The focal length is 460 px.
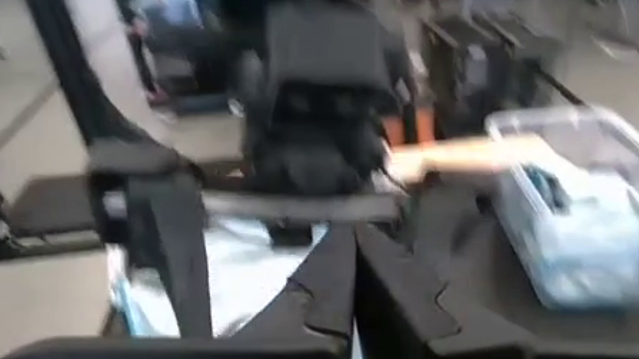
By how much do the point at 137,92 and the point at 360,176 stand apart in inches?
127.22

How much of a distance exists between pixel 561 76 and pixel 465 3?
91.5cm

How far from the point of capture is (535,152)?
620 millimetres

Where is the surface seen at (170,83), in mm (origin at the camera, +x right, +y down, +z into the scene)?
(-919, -592, 2815)

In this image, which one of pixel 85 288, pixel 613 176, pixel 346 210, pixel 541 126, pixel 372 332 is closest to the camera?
pixel 372 332

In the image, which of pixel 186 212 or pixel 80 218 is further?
pixel 80 218

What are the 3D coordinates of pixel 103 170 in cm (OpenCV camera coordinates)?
(-8.5, -0.3, 18.1)

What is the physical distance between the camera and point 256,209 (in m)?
0.211

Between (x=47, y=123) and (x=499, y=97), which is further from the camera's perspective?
(x=47, y=123)

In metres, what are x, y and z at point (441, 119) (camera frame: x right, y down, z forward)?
(0.622, -0.309, 2.371)

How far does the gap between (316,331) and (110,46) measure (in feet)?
14.254

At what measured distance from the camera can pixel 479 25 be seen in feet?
8.286

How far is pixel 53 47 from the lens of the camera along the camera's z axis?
0.543 meters

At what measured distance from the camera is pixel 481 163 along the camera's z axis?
2.755 feet

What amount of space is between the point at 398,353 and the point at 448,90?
2.442 metres

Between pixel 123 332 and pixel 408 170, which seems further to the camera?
pixel 408 170

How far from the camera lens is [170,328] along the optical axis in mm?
580

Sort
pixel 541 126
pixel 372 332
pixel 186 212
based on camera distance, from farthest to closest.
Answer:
1. pixel 541 126
2. pixel 186 212
3. pixel 372 332

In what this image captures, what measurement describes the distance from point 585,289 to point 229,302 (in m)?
0.456

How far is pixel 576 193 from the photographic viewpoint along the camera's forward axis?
1.817 ft

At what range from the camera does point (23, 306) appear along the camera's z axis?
5.614ft

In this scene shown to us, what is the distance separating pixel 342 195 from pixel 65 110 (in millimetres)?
3257

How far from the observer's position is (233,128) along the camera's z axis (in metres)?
2.731
